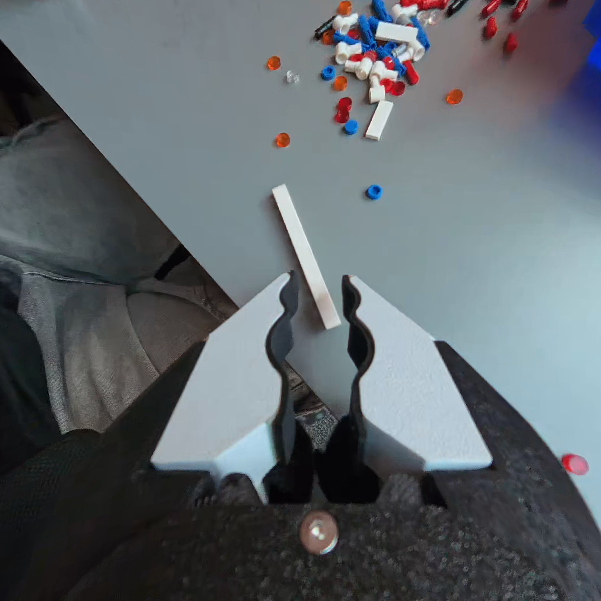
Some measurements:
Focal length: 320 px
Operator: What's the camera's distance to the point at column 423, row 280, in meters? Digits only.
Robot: 0.163
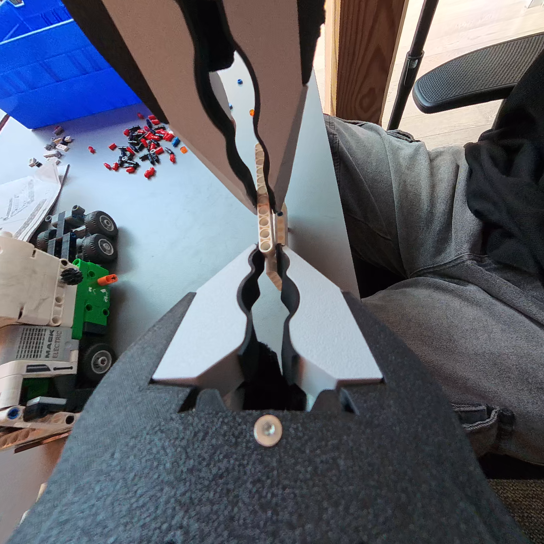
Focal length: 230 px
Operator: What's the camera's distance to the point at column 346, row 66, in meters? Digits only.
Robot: 0.650
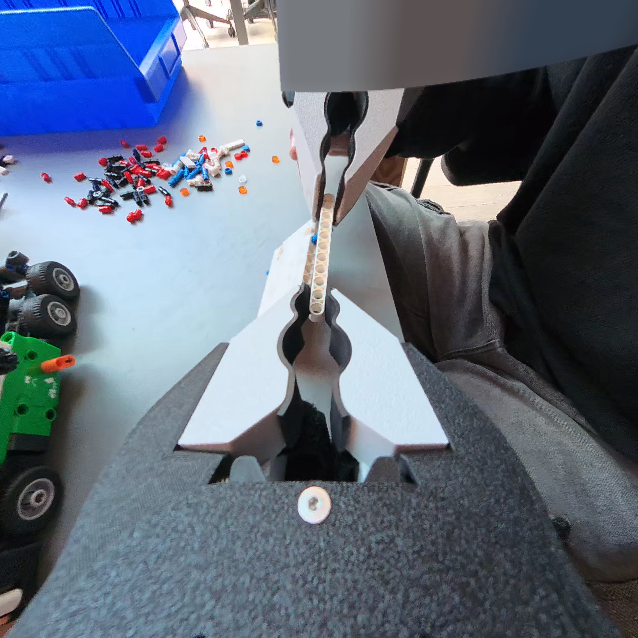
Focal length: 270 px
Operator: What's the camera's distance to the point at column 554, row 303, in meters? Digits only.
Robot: 0.253
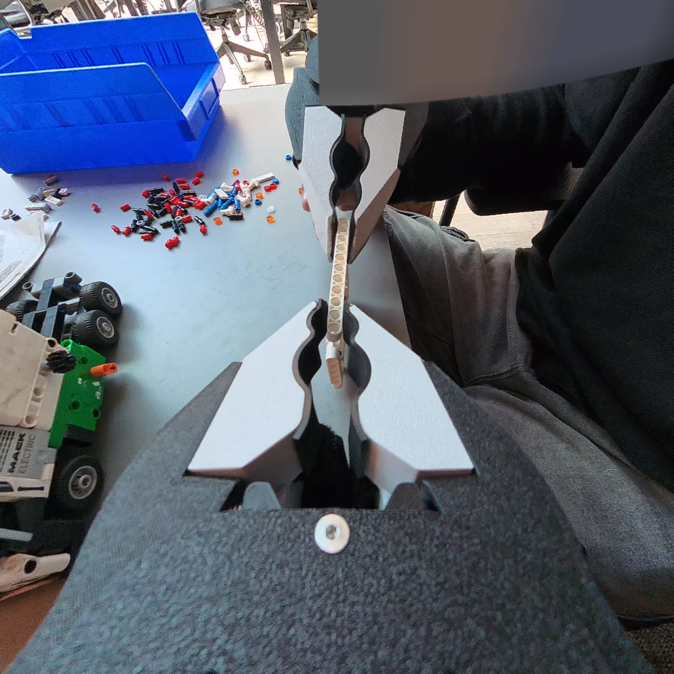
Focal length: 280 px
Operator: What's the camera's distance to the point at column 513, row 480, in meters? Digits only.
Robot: 0.062
